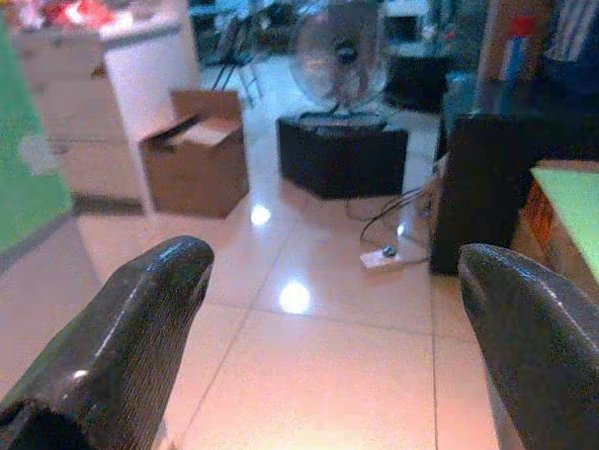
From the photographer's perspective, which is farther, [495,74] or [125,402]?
[495,74]

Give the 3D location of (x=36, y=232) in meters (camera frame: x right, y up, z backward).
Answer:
(-0.323, -0.010, -0.489)

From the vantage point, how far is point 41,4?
138.2 centimetres

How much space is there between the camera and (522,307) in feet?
0.24

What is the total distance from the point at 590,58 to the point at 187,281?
4.104ft

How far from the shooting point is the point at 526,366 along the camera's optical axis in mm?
73

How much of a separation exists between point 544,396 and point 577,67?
4.028ft

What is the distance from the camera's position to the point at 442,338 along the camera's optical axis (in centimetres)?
104.4

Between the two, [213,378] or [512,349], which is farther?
[213,378]

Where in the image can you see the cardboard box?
[193, 150]

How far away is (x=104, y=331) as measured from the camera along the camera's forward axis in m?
0.06

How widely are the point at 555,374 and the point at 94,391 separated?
0.07m

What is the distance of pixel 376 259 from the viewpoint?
1.29 metres

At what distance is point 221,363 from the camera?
3.328 ft

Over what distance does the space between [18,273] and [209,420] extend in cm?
57.8

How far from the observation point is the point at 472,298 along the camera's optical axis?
0.09 meters

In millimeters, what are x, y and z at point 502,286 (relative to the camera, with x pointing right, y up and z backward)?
(42, -13, -82)

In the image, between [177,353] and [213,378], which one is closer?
[177,353]
